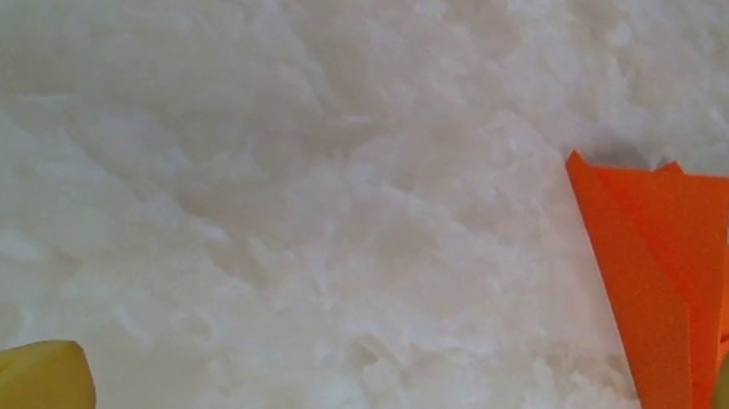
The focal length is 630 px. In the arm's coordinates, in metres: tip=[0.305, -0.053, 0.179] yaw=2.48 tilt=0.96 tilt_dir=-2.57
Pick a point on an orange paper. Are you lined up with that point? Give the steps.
Orange paper: at (685, 301)
Going straight down, the gripper lands at: (211, 407)
Offset right in the image ≈ 0.195 m
Offset up in the image ≈ 0.047 m
Image right, in the arm's axes = (cos(yaw), sin(yaw)) = (cos(2.48), sin(2.48)) = (-0.789, 0.614)
Image up, in the arm's axes = (-sin(yaw), cos(yaw)) = (-0.614, -0.789)
Move = offset right × image right + offset up × image up = 0.195 × (-0.789, 0.614) + 0.047 × (-0.614, -0.789) = (-0.183, 0.083) m
Target = tip + move = (0.305, -0.053) + (-0.183, 0.083) = (0.122, 0.030) m
Length of the move = √((-0.183)² + 0.083²) = 0.201 m
Lined up (within 0.02 m)? 0.201 ≥ 0.02, so no
